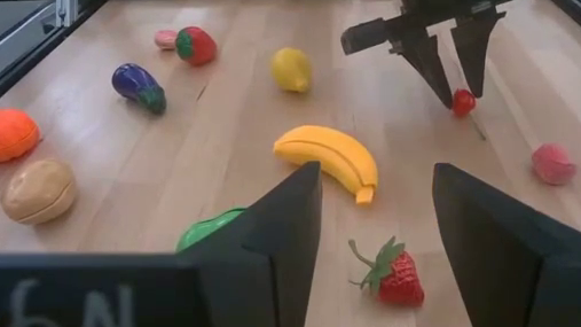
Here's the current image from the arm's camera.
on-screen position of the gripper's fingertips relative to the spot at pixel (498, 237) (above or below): above
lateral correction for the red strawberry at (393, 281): right
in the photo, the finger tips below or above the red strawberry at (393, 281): above
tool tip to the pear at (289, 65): 29 cm
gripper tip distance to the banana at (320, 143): 19 cm
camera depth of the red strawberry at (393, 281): 22 cm
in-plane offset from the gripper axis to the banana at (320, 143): left by 2 cm, down by 6 cm
